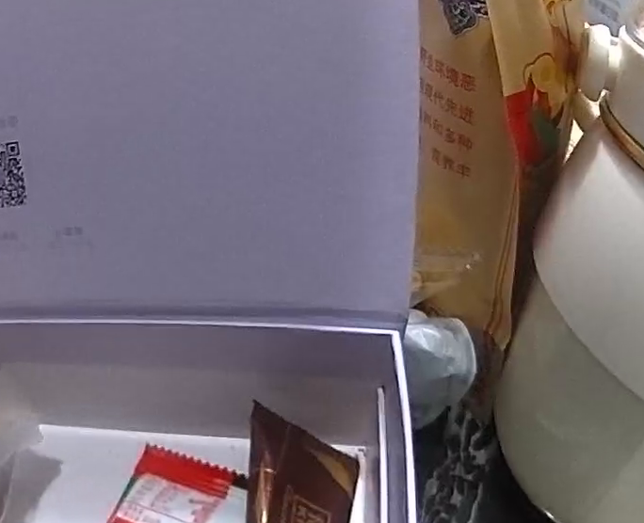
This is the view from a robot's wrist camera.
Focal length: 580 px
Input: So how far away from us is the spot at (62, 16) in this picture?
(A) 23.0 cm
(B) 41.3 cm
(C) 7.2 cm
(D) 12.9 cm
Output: D
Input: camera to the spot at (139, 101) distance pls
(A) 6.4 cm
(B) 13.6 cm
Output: B
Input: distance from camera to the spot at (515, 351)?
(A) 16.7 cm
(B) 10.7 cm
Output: A
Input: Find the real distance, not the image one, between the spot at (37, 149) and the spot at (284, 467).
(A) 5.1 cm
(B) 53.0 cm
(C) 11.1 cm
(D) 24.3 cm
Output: C
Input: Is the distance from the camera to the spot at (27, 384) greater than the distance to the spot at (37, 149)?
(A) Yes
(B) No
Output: A
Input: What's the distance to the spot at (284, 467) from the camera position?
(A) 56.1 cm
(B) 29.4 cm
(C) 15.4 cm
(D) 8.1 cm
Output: C
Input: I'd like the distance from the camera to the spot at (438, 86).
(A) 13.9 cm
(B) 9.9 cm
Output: A
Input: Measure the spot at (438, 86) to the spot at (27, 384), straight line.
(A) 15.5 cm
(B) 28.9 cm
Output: A
